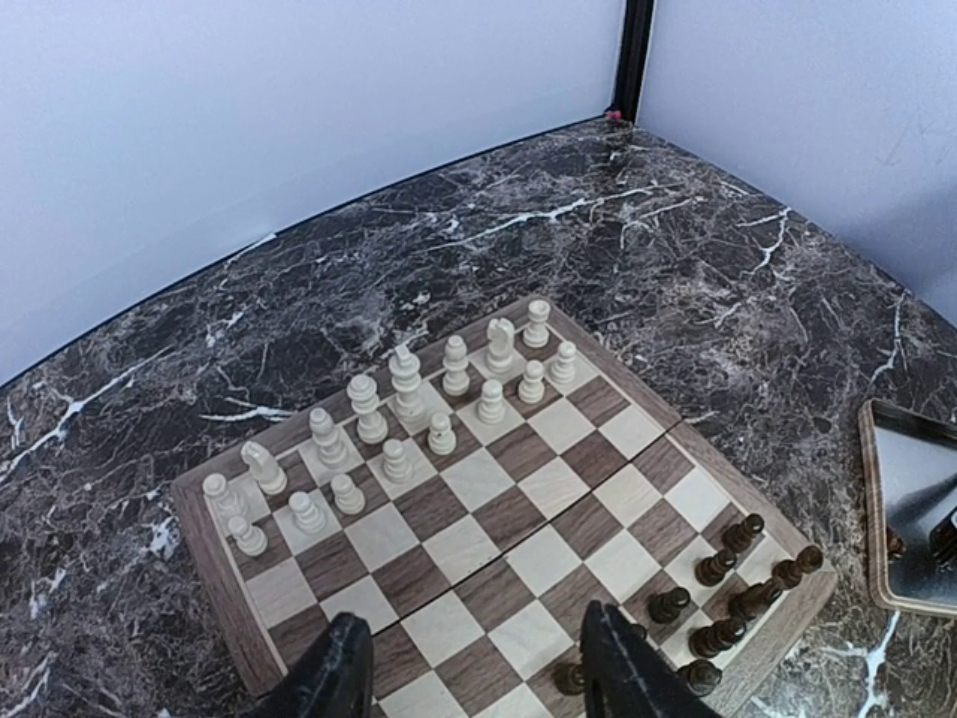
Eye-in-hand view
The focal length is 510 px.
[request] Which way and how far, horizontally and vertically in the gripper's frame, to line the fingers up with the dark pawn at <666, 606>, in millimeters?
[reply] 91 right, 103 down
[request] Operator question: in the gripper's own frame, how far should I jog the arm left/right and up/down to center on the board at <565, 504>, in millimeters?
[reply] 50 right, 91 down
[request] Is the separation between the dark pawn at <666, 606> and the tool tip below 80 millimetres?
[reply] No.
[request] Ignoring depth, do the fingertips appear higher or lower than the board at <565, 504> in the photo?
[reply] Lower.
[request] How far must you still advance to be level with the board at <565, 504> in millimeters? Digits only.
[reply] 149
